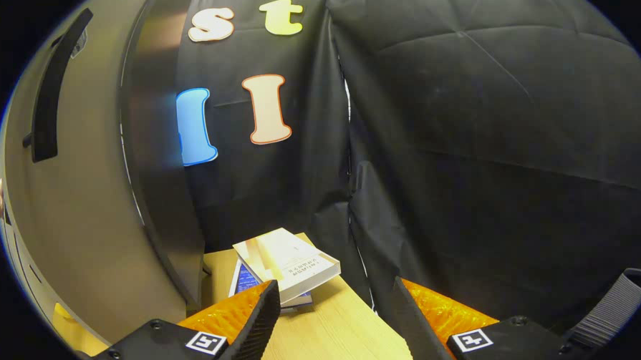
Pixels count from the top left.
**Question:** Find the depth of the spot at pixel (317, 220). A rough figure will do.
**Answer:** 0.89 meters

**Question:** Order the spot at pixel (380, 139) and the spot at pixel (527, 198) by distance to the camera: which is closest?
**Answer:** The spot at pixel (527, 198)

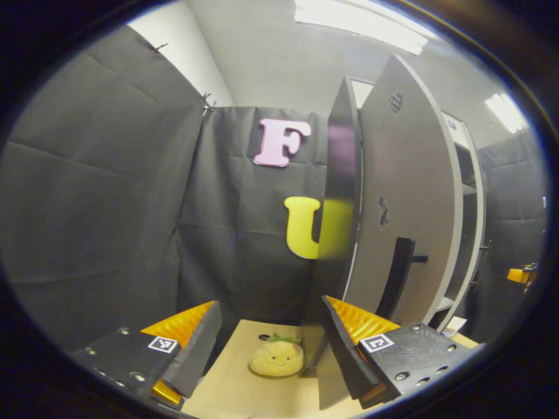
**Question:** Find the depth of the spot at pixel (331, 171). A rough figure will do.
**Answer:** 0.64 meters

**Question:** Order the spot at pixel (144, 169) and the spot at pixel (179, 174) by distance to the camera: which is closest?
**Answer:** The spot at pixel (144, 169)

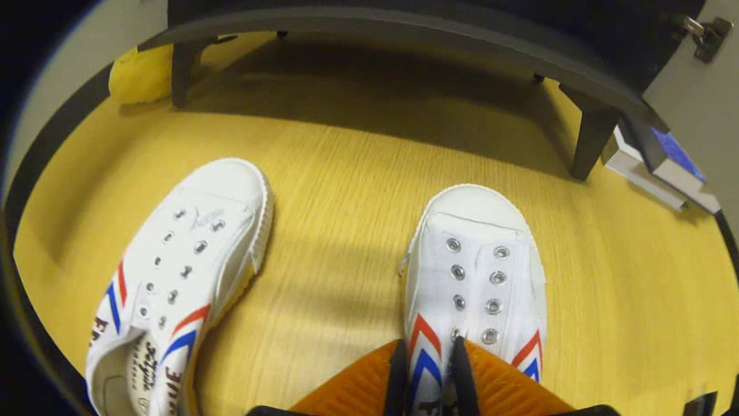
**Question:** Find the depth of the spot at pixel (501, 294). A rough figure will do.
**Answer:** 0.14 meters

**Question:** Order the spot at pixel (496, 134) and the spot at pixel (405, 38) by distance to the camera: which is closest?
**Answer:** The spot at pixel (405, 38)

